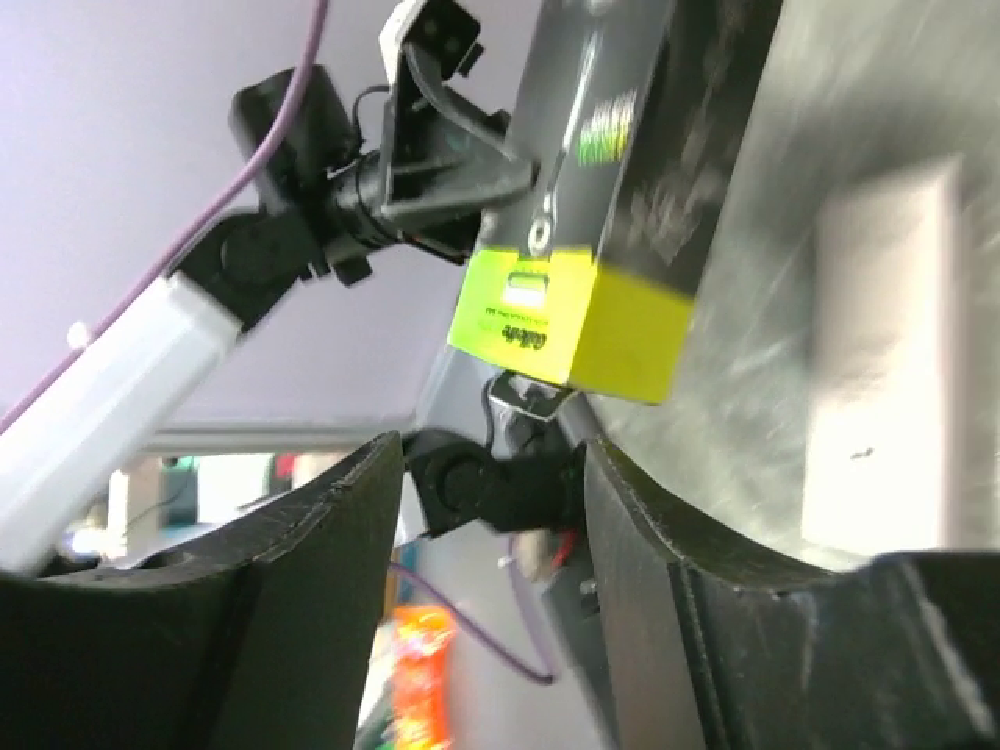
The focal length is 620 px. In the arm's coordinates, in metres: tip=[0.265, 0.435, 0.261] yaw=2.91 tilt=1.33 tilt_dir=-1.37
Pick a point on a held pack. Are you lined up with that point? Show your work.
Held pack: at (602, 219)
Where the gripper would land if lowered vertically: (949, 470)
Error right in the picture ≈ -0.036 m
Error up in the picture ≈ 0.090 m
Picture right, in the arm's axes = (cos(yaw), sin(yaw)) = (cos(2.91), sin(2.91)) = (-0.973, 0.230)
Picture up, in the arm's axes = (-sin(yaw), cos(yaw)) = (-0.230, -0.973)
Move = error right × picture right + error up × picture up = -0.036 × (-0.973, 0.230) + 0.090 × (-0.230, -0.973) = (0.014, -0.096) m
Target = tip + move = (0.265, 0.435) + (0.014, -0.096) = (0.279, 0.339) m
Length of the move = √(0.014² + (-0.096)²) = 0.097 m
Lined up (within 0.02 m)? 0.097 ≥ 0.02, so no
